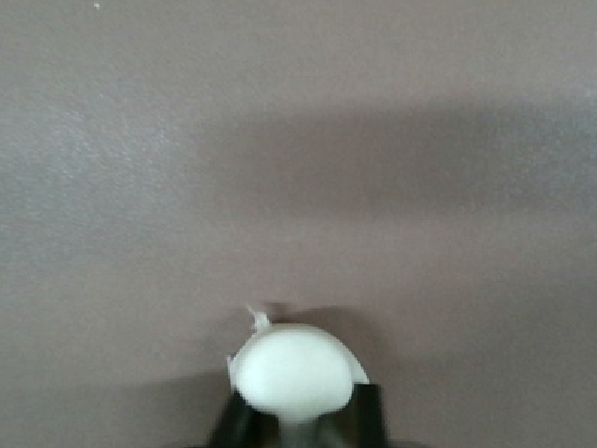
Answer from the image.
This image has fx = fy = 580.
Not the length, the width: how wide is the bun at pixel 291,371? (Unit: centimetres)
2.9
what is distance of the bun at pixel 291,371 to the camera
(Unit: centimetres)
14.6
